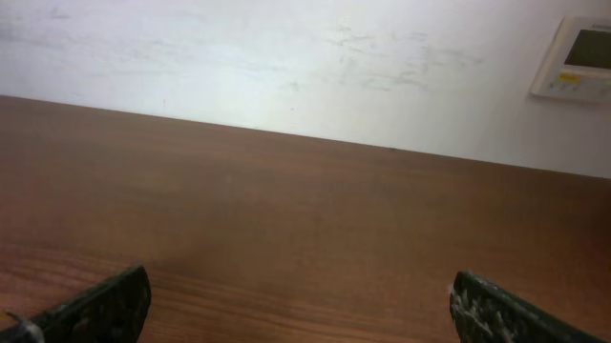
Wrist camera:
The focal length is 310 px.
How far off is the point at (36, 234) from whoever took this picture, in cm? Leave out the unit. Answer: 32.9
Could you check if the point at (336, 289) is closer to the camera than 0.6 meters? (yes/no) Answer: yes
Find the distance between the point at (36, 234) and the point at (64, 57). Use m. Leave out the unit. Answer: 0.451
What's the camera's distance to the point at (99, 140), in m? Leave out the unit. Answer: 0.527
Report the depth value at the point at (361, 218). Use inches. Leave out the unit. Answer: 16.3
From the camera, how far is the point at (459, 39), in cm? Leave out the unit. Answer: 52.0
